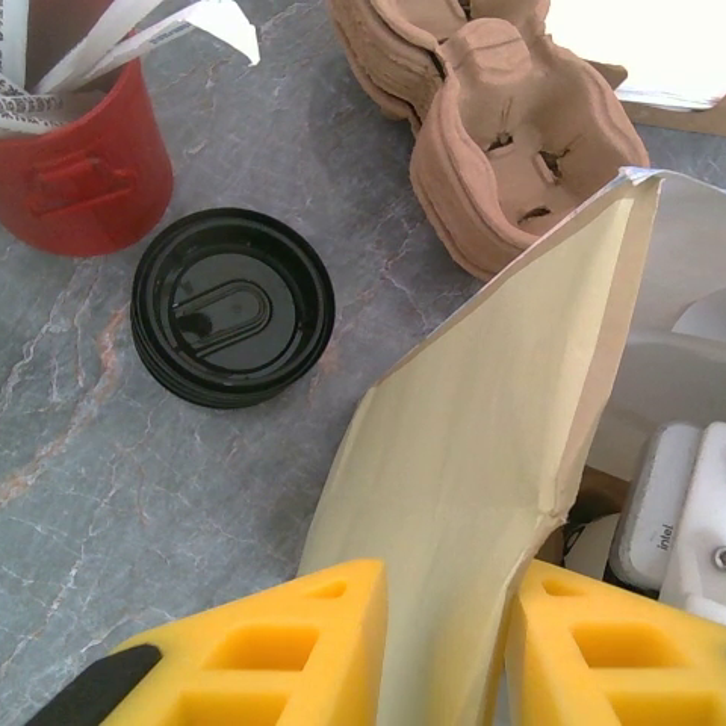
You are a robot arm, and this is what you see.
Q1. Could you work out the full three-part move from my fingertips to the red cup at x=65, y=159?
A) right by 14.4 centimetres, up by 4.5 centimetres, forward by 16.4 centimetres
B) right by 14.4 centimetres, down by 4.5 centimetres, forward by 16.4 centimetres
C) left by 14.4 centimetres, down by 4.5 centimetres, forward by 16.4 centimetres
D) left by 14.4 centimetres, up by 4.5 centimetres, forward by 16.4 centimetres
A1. D) left by 14.4 centimetres, up by 4.5 centimetres, forward by 16.4 centimetres

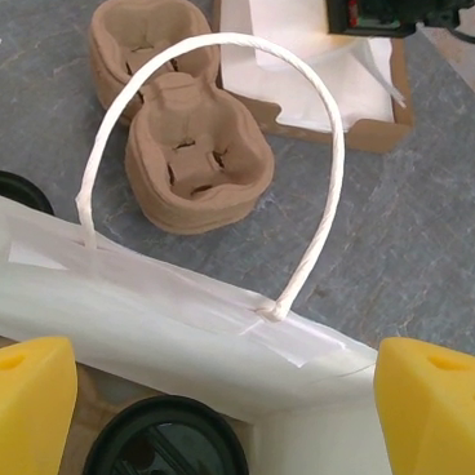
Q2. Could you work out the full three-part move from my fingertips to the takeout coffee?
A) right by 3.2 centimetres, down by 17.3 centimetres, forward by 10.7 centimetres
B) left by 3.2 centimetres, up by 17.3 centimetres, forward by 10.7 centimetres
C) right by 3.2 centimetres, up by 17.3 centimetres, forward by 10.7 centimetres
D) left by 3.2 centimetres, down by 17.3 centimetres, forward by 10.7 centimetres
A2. D) left by 3.2 centimetres, down by 17.3 centimetres, forward by 10.7 centimetres

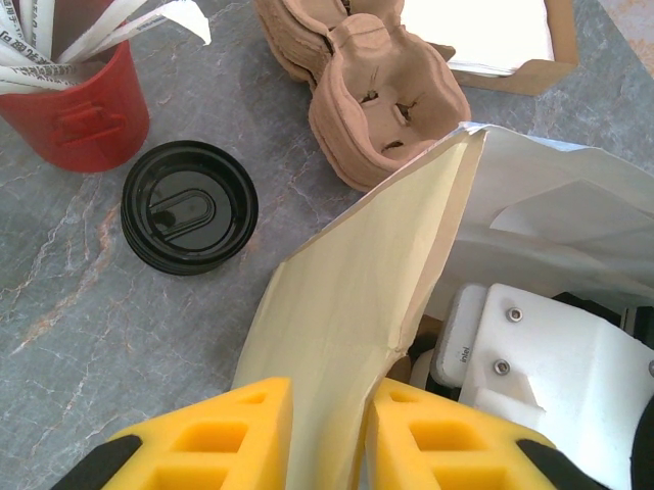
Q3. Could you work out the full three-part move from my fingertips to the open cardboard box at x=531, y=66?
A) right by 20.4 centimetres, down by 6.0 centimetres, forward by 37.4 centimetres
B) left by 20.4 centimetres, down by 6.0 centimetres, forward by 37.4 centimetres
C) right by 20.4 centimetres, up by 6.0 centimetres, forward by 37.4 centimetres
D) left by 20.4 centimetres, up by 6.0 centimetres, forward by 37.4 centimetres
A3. C) right by 20.4 centimetres, up by 6.0 centimetres, forward by 37.4 centimetres

